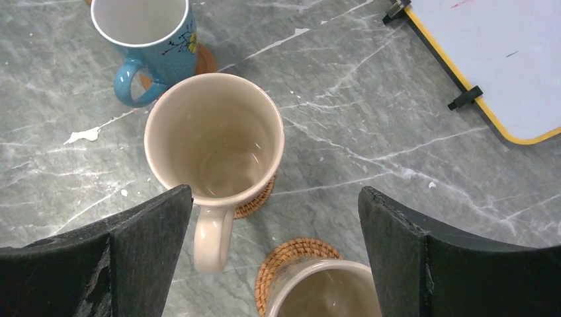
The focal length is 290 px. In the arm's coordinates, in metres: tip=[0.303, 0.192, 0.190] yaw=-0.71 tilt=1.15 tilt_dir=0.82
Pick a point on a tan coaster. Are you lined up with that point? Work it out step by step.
Tan coaster: pixel (248, 211)
Where the gripper would land if it went straight down: (265, 217)
Error right in the picture ~ -0.019 m
Error up in the picture ~ 0.006 m
Picture right, in the arm's axes = (cos(yaw), sin(yaw)) = (cos(-0.71), sin(-0.71)) = (0.758, -0.652)
Picture up, in the arm's axes = (-sin(yaw), cos(yaw)) = (0.652, 0.758)
Move = error right * picture right + error up * picture up = -0.019 * (0.758, -0.652) + 0.006 * (0.652, 0.758) = (-0.010, 0.017) m
New position = tip + move = (0.303, 0.192) + (-0.010, 0.017) = (0.293, 0.209) m
Distance to move = sqrt((-0.010)**2 + 0.017**2) = 0.01972 m
Lined up (within 0.02 m)? 0.01972 < 0.02, so yes
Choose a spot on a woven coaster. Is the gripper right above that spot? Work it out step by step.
Woven coaster: pixel (302, 247)
Where the gripper would land if it went straight down: (265, 217)
Error right in the picture ~ 0.041 m
Error up in the picture ~ -0.033 m
Picture right, in the arm's axes = (cos(yaw), sin(yaw)) = (cos(-0.71), sin(-0.71)) = (0.758, -0.652)
Picture up, in the arm's axes = (-sin(yaw), cos(yaw)) = (0.652, 0.758)
Move = error right * picture right + error up * picture up = 0.041 * (0.758, -0.652) + (-0.033) * (0.652, 0.758) = (0.010, -0.052) m
New position = tip + move = (0.303, 0.192) + (0.010, -0.052) = (0.313, 0.140) m
Distance to move = sqrt(0.010**2 + (-0.052)**2) = 0.053 m
Lined up (within 0.02 m)? 0.053 >= 0.02, so no
